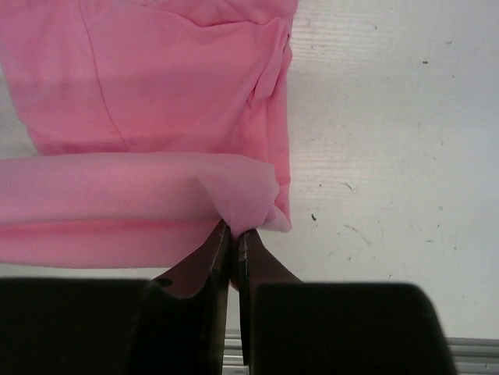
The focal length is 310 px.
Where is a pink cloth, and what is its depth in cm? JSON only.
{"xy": [168, 77], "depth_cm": 25.6}
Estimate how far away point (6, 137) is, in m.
0.285
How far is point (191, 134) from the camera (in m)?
0.267
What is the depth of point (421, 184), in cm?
29.1
